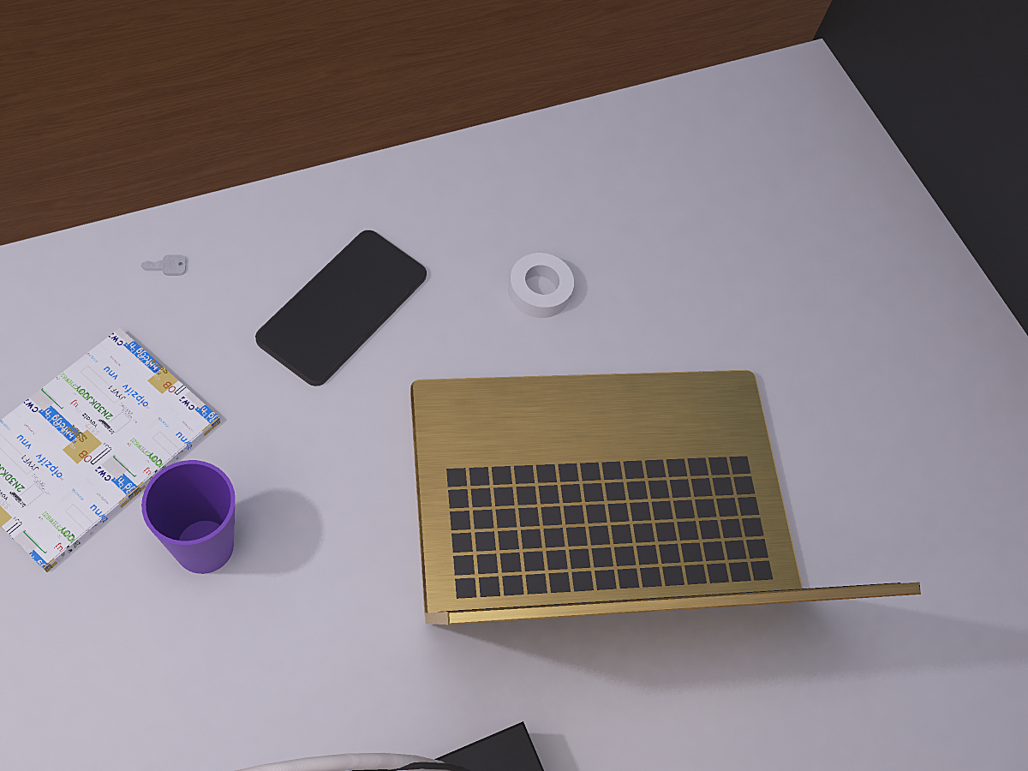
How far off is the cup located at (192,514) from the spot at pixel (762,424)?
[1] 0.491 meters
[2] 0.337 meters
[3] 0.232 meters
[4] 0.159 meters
1
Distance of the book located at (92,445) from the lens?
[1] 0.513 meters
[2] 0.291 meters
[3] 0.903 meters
3
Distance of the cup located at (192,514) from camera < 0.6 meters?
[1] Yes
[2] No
2
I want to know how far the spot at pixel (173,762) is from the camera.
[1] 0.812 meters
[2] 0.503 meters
1
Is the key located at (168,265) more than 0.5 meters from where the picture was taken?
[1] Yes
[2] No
1
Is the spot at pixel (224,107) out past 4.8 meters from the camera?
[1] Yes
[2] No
2
